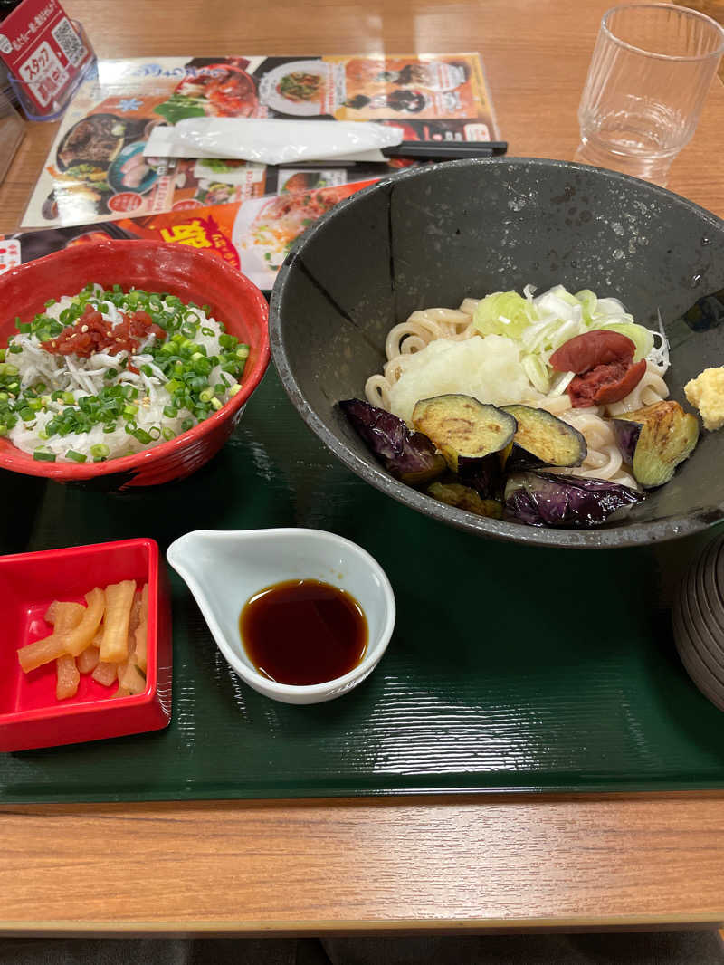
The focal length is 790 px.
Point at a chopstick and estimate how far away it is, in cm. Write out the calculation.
Location: (421, 152)
Opposite edges: (278, 166), (506, 145)
Span in pixels = √((506 - 278)² + (166 - 145)²) = 229 px
True span ≈ 15.5 cm
Distance = focal length · true span / span in pixels = 790 · 15.5 / 229 = 53.5 cm
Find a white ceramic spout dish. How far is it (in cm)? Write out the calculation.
Location: (271, 566)
Opposite edges: (166, 552), (392, 629)
Span in pixels = √((392 - 166)² + (629 - 552)²) = 239 px
True span ≈ 10.1 cm
Distance = focal length · true span / span in pixels = 790 · 10.1 / 239 = 33.4 cm
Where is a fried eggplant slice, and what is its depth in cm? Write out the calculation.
Location: (565, 500)
Opposite edges: (505, 498), (640, 501)
Span in pixels = √((640 - 505)² + (501 - 498)²) = 135 px
True span ≈ 5.4 cm
Distance = focal length · true span / span in pixels = 790 · 5.4 / 135 = 31.6 cm
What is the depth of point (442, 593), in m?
0.354
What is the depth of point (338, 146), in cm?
54.2
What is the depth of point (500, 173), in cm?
38.6
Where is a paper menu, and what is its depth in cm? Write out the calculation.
Location: (239, 88)
Opposite edges: (45, 165), (481, 76)
Span in pixels = √((481 - 45)² + (165 - 76)²) = 445 px
True span ≈ 32.9 cm
Distance = focal length · true span / span in pixels = 790 · 32.9 / 445 = 58.4 cm
